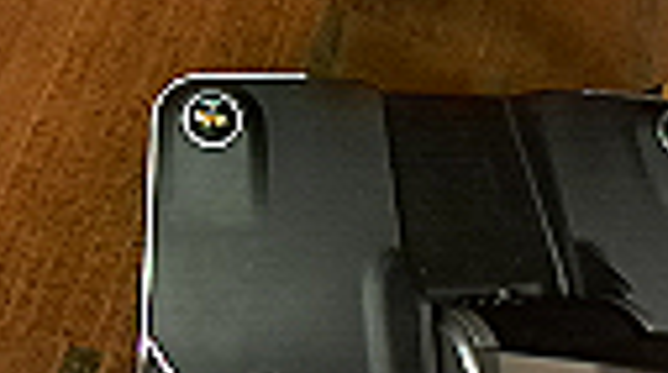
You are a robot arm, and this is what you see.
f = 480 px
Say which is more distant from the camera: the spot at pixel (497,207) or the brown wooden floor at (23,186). I'd go with the brown wooden floor at (23,186).
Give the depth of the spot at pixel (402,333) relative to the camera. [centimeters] It's roughly 40.5 cm from the lens.
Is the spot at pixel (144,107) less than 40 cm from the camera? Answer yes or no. No.
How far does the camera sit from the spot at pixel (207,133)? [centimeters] 43.5 cm from the camera.
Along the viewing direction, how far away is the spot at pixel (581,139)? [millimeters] About 533 mm from the camera.
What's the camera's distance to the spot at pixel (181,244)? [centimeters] I'd estimate 40.8 cm.
